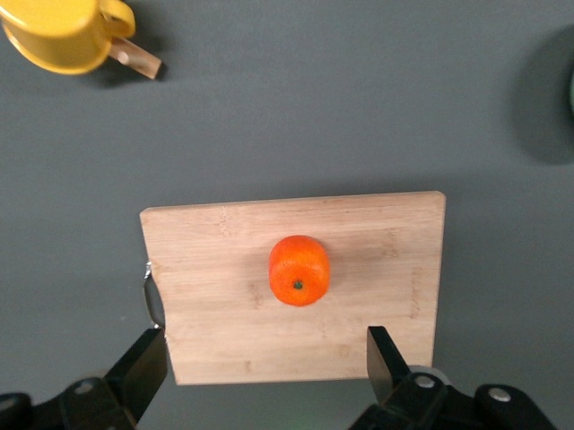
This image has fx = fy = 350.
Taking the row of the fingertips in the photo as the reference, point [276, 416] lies below it.
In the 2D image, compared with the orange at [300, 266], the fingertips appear lower.
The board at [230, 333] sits 28.2 centimeters from the gripper's fingertips.
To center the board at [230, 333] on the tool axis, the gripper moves 6.4 centimeters left and 10.2 centimeters down.
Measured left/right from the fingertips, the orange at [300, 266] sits 2.0 centimeters right.
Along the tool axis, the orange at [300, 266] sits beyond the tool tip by 17.4 centimeters.
